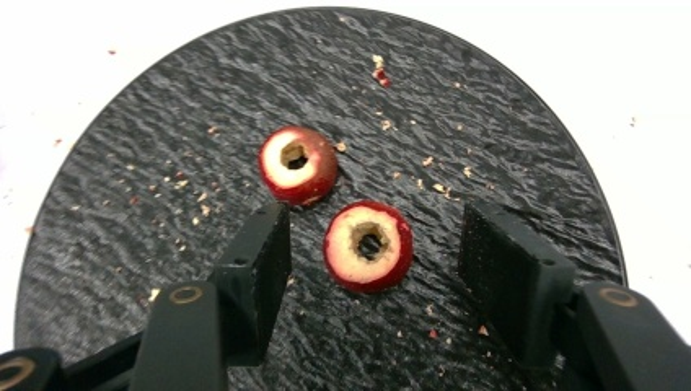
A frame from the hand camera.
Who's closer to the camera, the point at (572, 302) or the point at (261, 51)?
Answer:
the point at (572, 302)
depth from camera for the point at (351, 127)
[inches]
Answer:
5.6 inches
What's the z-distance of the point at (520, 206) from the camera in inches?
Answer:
4.8 inches
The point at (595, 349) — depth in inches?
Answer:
2.1 inches
